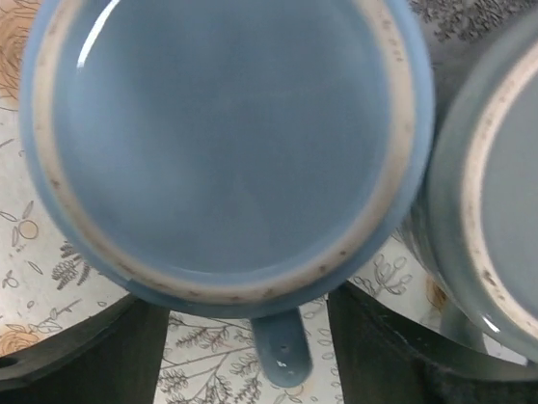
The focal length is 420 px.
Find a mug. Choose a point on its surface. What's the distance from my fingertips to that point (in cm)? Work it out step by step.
Where the fingertips would meet: at (247, 287), depth ≈ 14.9 cm
Mug: at (227, 118), depth ≈ 9.8 cm
Forward = object depth - fingertip depth = 9.8 - 14.9 = -5.1 cm
Right of the fingertips ≈ -0.5 cm
Down from the fingertips ≈ -4.6 cm
Distance = √(forward² + right² + down²) = √((-5.1)² + (-0.5)² + (-4.6)²) = 6.9 cm
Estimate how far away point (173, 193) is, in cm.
10.3
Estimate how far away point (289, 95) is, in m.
0.096
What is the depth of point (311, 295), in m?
0.108
